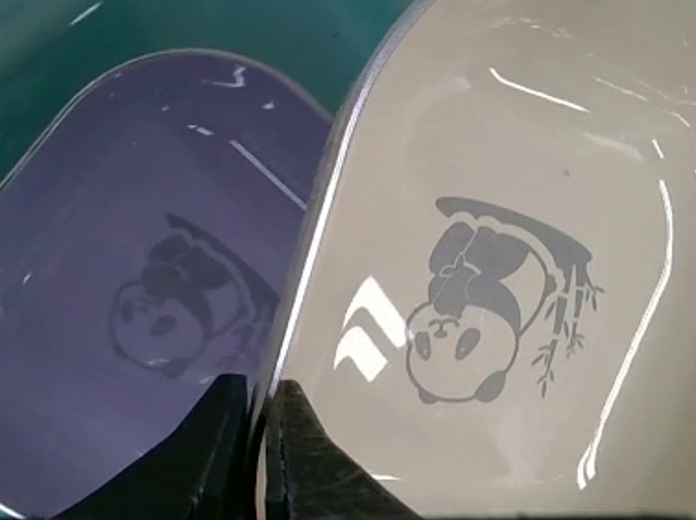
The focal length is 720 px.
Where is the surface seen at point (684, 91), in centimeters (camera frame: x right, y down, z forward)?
(7.2, -3.6, 16.4)

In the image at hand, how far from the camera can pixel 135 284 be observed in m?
0.221

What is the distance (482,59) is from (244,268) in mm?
111

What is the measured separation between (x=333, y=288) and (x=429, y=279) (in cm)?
2.1

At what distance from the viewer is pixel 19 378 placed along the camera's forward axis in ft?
0.666

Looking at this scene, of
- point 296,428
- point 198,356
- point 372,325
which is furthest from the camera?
point 198,356

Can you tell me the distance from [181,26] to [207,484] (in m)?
0.192

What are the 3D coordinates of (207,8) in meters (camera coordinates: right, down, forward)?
(-0.047, -0.084, 0.245)

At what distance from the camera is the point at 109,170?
0.209 meters

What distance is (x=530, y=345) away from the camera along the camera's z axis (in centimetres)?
16.5

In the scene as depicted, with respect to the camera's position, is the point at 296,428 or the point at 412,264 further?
the point at 412,264

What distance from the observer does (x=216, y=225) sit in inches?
9.02

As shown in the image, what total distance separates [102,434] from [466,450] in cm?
11.5

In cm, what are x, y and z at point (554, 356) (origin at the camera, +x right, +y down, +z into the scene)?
(4.7, 2.2, 16.7)

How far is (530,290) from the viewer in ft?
0.538

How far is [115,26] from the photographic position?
0.233m

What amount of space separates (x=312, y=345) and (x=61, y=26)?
0.469ft

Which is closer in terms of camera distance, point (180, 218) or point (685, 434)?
point (685, 434)

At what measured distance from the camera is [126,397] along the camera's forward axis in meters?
0.220

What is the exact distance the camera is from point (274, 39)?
0.256 m

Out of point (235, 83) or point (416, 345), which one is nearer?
point (416, 345)

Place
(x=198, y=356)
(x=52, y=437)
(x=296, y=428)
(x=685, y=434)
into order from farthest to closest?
(x=198, y=356) > (x=52, y=437) > (x=685, y=434) > (x=296, y=428)

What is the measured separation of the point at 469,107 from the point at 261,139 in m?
0.087
